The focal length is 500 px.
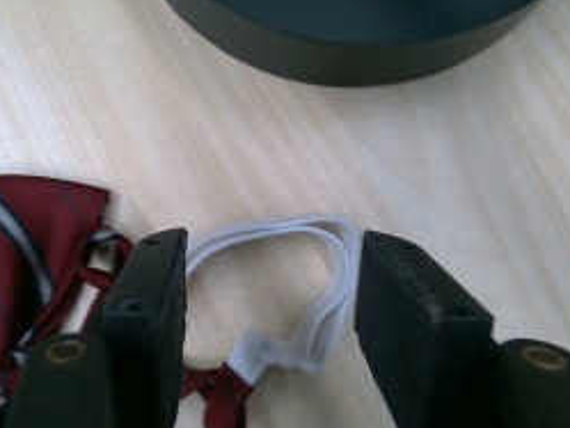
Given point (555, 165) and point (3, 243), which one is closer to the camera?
point (3, 243)

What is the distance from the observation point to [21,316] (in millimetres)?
136

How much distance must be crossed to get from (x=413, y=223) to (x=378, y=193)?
1.4 cm

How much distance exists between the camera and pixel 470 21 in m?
0.167

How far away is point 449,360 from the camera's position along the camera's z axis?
0.072 m

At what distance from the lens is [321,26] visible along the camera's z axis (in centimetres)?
16.4

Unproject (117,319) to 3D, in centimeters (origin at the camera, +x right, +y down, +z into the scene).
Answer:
(-2.4, 1.5, 6.8)

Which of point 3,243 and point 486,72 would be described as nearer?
point 3,243

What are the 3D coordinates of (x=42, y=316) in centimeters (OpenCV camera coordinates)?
(-7.3, 3.1, 14.0)

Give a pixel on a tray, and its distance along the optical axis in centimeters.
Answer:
(335,51), 13.6 centimeters

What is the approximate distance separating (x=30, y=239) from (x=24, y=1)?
0.266 ft

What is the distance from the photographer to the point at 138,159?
0.509ft

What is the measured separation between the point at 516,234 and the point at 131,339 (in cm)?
13.2

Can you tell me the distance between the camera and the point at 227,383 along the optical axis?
136mm

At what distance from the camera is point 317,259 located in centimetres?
15.7

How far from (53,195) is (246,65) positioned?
0.242 feet

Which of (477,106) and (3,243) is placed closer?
(3,243)

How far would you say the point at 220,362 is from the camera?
150mm
